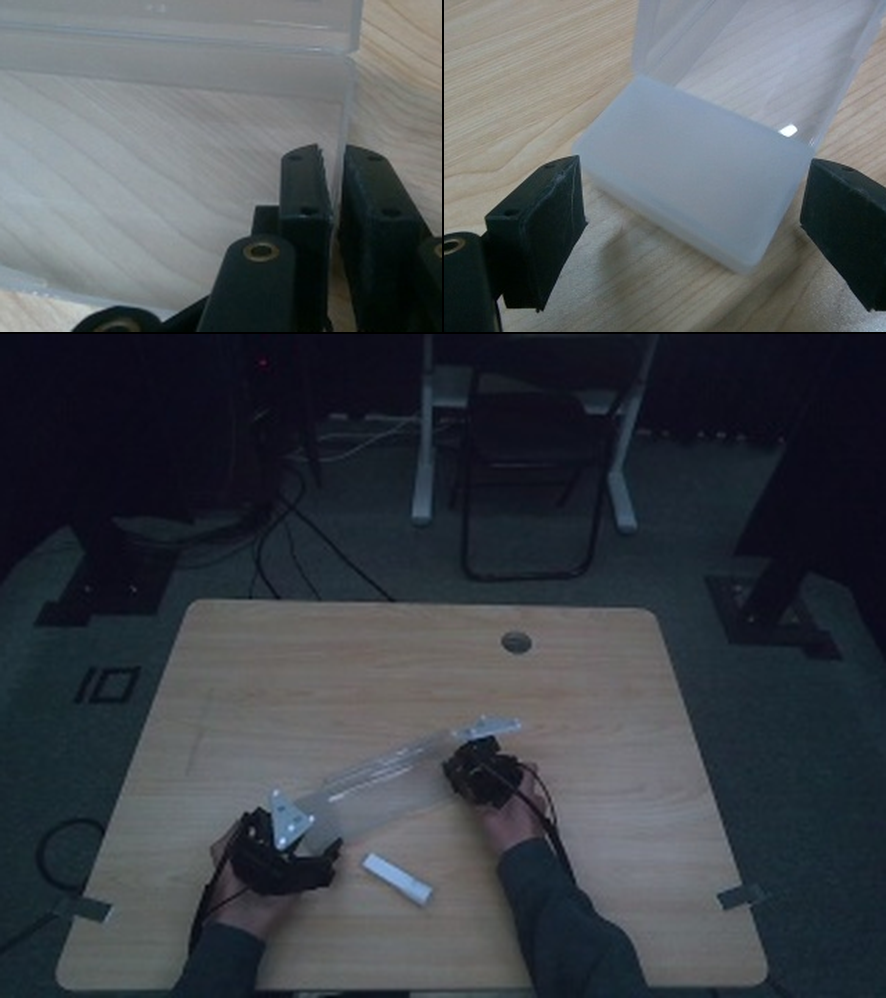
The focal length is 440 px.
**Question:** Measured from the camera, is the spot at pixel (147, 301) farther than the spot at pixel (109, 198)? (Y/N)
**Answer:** N.

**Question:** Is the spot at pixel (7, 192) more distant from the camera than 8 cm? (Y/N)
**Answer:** Y.

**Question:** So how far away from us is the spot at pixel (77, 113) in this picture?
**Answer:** The camera's distance to the spot at pixel (77, 113) comes out to 13.1 cm.

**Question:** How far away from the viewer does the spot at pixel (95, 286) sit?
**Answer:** The spot at pixel (95, 286) sits 11.5 cm from the camera.

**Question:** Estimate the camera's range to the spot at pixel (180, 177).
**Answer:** The scene depth at the spot at pixel (180, 177) is 12.7 cm.

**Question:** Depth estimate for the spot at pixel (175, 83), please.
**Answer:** The camera's distance to the spot at pixel (175, 83) comes out to 12.5 cm.

